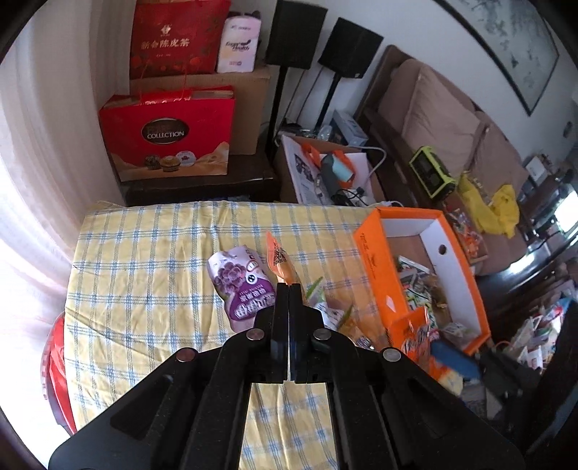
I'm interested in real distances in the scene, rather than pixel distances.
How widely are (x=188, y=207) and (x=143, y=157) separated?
12.11 inches

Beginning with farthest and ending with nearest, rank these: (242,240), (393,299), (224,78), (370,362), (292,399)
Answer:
1. (224,78)
2. (242,240)
3. (393,299)
4. (292,399)
5. (370,362)

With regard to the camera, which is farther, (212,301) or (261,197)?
(261,197)

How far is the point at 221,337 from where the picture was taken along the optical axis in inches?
8.74

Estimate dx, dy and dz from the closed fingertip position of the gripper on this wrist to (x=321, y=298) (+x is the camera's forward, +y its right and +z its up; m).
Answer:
(0.123, 0.041, -0.041)

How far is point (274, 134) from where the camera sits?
0.836 m

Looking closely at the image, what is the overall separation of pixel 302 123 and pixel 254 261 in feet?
2.934

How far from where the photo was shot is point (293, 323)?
85 mm

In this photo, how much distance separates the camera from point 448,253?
0.327 meters

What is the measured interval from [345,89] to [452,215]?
0.733 m

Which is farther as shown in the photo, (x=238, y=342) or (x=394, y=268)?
(x=394, y=268)

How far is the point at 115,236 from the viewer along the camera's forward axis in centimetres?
24.7

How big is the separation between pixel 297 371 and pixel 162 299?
0.722ft

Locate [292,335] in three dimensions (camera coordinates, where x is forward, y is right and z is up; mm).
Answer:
(80, 2, -39)

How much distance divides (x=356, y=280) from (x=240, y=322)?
0.177m

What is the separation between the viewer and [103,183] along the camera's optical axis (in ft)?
1.083

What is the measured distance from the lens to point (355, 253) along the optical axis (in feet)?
1.098

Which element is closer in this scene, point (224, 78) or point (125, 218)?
point (125, 218)

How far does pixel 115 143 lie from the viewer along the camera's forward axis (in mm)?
386

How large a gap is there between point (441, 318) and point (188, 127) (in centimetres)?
64.3

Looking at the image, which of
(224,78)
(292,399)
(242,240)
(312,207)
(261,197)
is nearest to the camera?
(292,399)

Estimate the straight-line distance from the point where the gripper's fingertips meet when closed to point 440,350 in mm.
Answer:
144

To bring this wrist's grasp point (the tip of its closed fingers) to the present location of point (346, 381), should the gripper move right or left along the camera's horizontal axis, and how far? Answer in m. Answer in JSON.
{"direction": "right", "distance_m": 0.018}

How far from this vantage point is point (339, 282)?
0.984 feet

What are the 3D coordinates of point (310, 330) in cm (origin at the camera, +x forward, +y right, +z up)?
(8.2, 0.9, -3.9)

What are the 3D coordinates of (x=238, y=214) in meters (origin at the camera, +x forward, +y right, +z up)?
(0.316, -0.070, 0.027)

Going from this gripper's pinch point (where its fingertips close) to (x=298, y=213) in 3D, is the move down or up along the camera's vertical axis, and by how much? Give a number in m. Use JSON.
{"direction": "up", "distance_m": 0.066}
